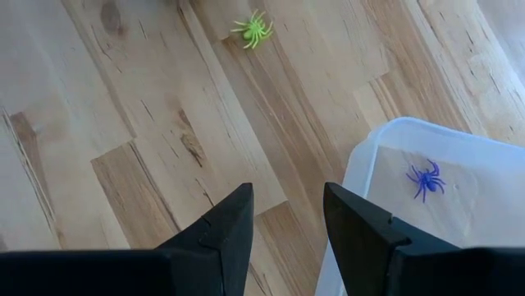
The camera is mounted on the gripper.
If I slice the image with a vertical cut through the gripper, which piece, right or left, would contain the purple spider at 429,181? Answer: right
Which way should the gripper drift, left or right, to bump into the purple spider at 429,181? Answer: right
Would the yellow-green plastic spider at 256,33 have a bigger row number than the purple spider at 429,181 in an image array where row 0 is the top? Answer: no
